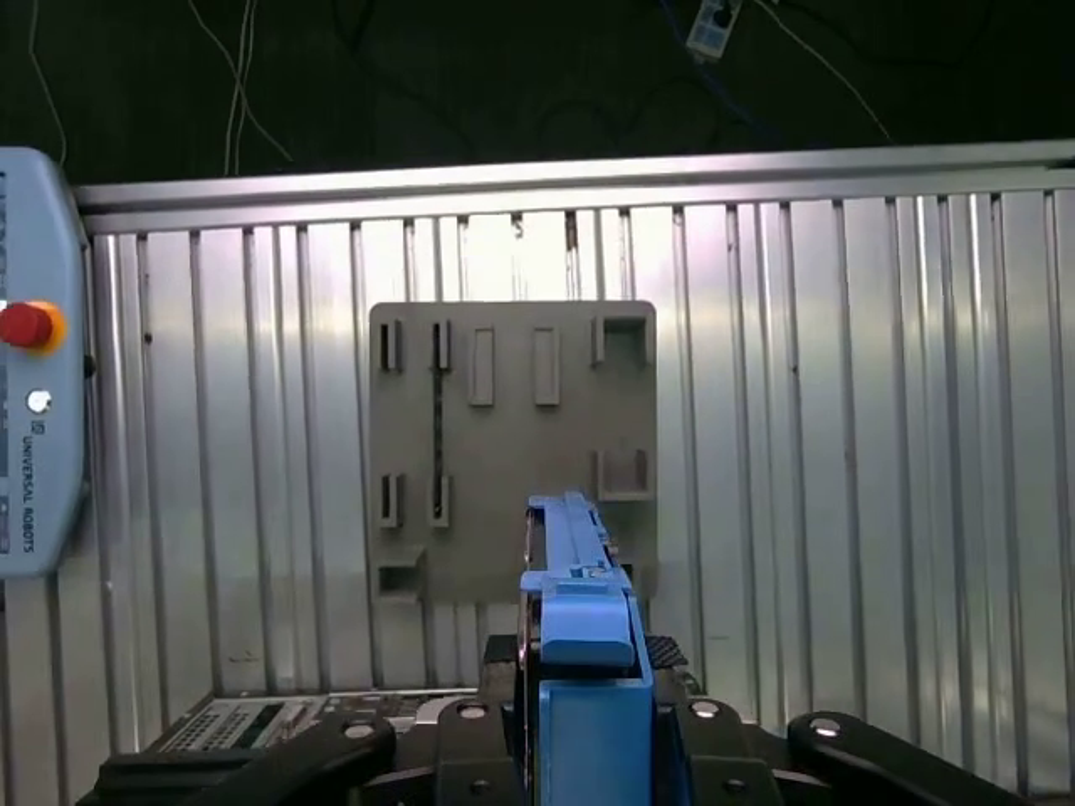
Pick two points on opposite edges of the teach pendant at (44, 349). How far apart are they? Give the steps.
Real span ≈ 28.8 cm
Opposite edges: (44, 155), (44, 573)
Span in pixels = 573 − 155 = 418 px
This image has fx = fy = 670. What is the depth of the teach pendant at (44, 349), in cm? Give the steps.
Depth = focal length × real span / span in pixels = 670 × 28.8 / 418 = 46.2 cm
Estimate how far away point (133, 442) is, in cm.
49.3
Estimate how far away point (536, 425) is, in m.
0.484
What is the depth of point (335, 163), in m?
1.329
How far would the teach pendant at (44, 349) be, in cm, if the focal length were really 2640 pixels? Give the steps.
Depth = focal length × real span / span in pixels = 2640 × 28.8 / 418 = 181.9 cm
